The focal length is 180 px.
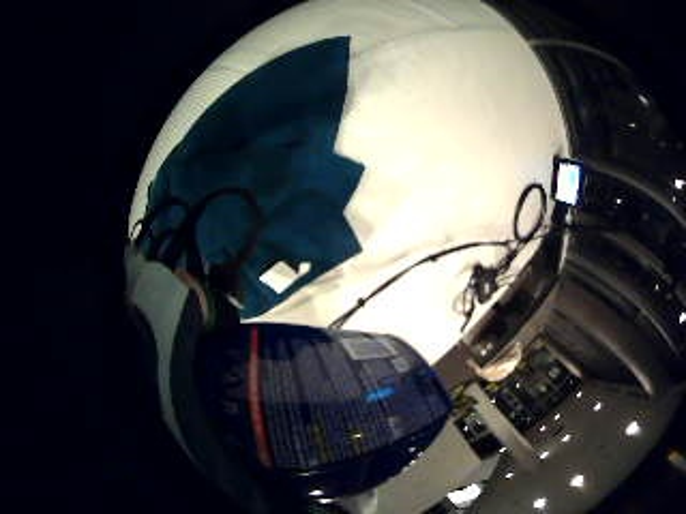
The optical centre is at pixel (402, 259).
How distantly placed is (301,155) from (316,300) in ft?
0.596

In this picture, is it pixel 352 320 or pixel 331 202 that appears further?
pixel 352 320

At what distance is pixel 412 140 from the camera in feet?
0.580

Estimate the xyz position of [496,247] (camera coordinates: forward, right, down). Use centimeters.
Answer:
(33.1, 19.5, -2.5)

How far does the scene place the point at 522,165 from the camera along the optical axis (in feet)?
0.864

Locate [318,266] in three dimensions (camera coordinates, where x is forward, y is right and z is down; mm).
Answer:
(197, -101, 9)

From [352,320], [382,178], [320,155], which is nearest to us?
[320,155]

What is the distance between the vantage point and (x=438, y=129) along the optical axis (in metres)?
0.180

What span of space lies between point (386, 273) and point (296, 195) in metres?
0.154

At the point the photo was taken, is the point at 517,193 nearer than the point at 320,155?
No

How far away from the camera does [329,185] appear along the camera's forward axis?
0.517 feet

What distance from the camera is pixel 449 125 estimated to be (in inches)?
7.14

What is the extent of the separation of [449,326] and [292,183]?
1.365 ft

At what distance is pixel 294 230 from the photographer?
16.2 cm

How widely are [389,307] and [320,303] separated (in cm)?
10.9

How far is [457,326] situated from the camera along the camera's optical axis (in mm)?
422

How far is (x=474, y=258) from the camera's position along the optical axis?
12.41 inches

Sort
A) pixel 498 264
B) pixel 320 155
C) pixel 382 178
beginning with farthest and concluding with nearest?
1. pixel 498 264
2. pixel 382 178
3. pixel 320 155

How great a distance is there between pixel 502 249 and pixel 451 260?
0.154 metres

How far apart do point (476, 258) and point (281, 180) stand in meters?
0.327

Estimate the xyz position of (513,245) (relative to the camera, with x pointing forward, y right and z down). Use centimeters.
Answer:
(36.3, 26.3, -3.3)

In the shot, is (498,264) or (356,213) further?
(498,264)

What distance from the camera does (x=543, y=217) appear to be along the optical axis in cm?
36.9
